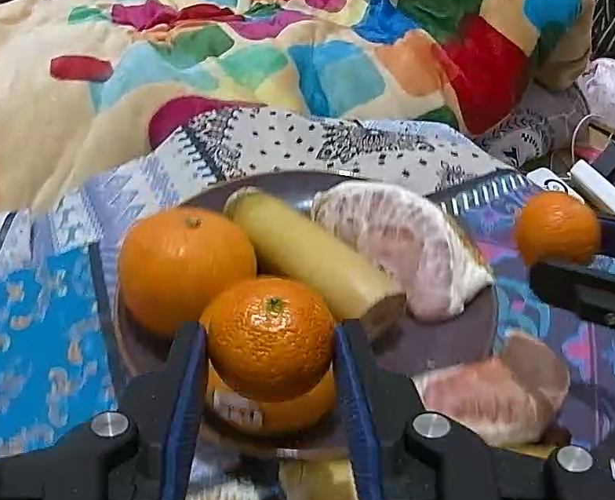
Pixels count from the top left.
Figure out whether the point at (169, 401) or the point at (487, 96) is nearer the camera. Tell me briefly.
Closer: the point at (169, 401)

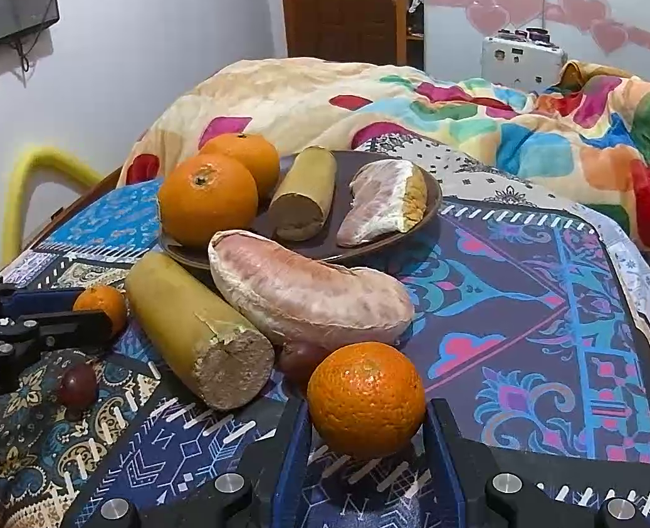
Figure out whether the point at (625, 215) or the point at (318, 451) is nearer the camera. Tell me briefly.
Closer: the point at (318, 451)

